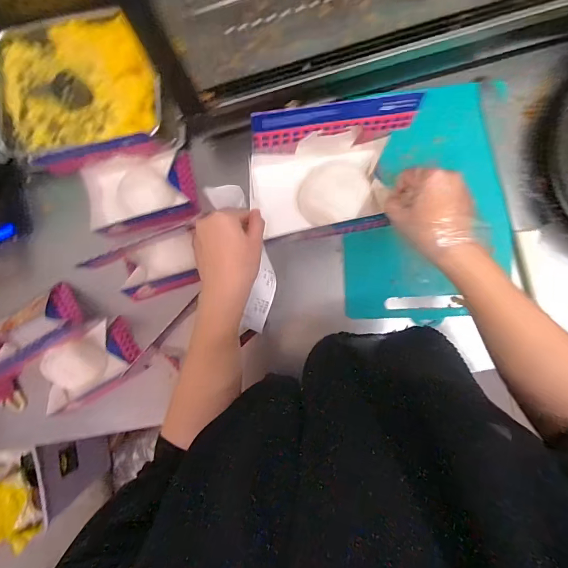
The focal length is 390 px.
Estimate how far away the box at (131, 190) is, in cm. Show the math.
Opposite edges: (87, 203), (194, 180)
Real size: about 17.9 cm
Size in pixels = sqrt((194 - 87)^2 + (203 - 180)^2) = 109 px
Depth = focal length * real size / size in pixels = 390 * 17.9 / 109 = 64.0 cm
